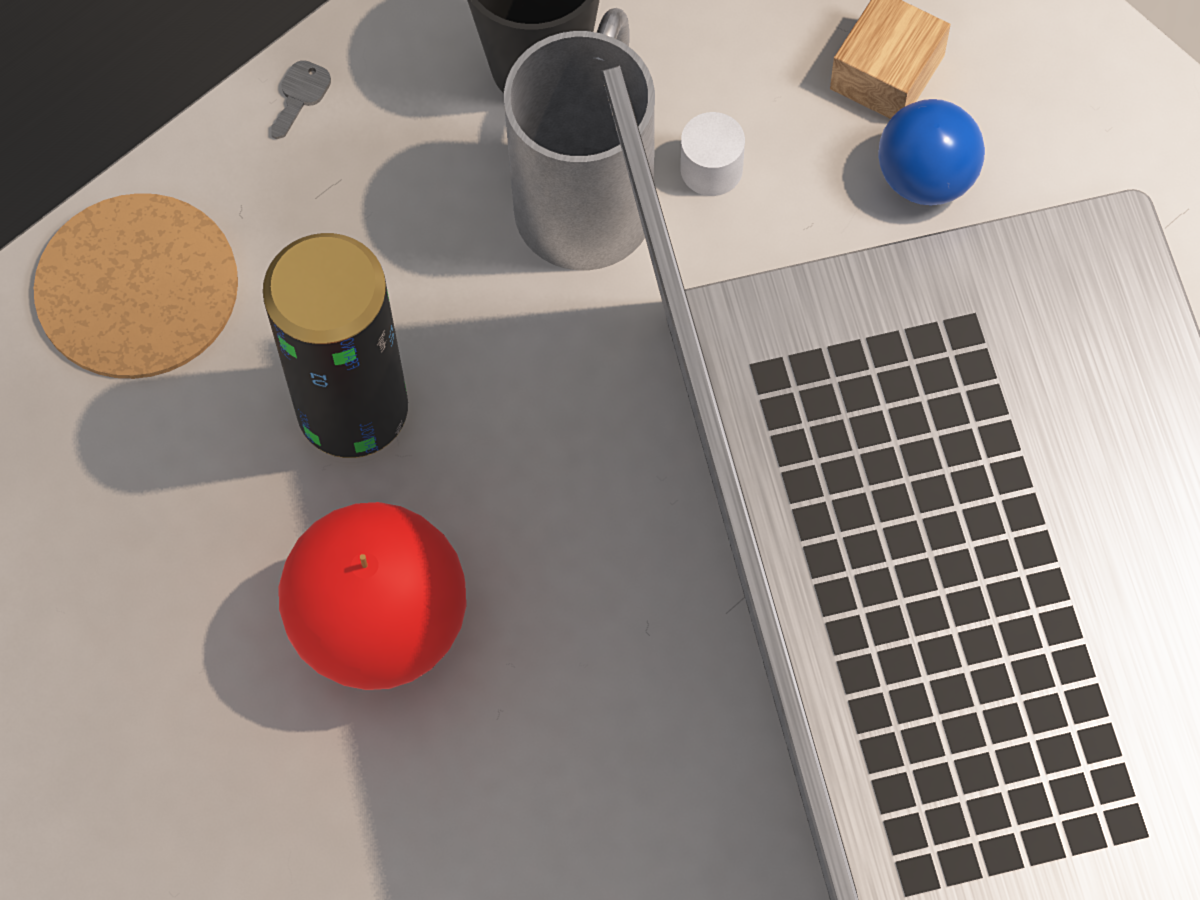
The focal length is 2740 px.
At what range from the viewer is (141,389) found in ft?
4.285

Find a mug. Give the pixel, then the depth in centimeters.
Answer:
(576,120), 132.5 centimeters

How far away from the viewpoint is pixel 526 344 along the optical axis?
1313 millimetres

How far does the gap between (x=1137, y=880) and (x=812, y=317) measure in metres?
0.304

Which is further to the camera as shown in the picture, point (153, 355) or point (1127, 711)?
point (153, 355)

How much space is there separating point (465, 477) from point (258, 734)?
6.10 inches

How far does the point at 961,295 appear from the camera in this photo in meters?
1.307

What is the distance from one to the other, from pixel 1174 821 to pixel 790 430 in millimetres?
249

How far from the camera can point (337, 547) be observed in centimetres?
119.3

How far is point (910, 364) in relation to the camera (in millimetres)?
1293

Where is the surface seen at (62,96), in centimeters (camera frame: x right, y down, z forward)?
(-36.7, -24.1, 187.2)

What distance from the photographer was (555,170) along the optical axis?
48.83 inches

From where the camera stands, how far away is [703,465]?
1287 mm

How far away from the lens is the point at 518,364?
1309 mm

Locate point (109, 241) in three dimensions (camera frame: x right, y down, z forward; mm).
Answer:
(-239, -101, 1333)

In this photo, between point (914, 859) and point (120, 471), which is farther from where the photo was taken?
point (120, 471)

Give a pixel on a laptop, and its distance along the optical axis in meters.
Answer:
[966, 542], 1.257 meters

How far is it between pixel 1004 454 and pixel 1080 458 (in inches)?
1.38
